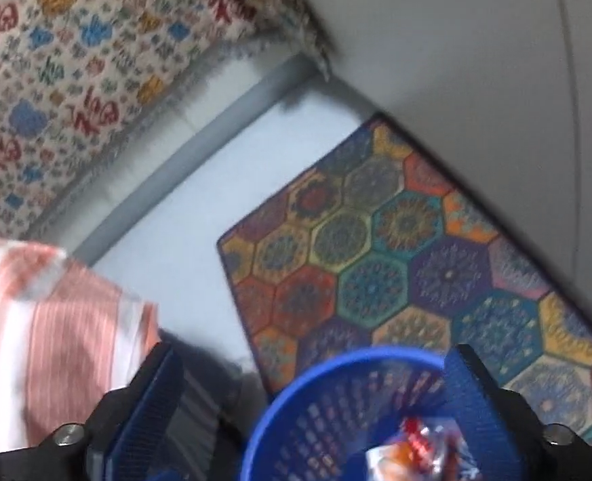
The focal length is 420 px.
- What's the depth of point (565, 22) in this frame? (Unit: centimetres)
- About 17 centimetres
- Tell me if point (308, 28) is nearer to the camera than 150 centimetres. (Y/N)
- Y
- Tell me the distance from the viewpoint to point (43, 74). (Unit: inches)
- About 31 inches
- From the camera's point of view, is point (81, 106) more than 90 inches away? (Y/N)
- N
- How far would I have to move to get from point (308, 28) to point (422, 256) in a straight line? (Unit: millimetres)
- About 440 millimetres
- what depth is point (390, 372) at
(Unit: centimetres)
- About 40 centimetres
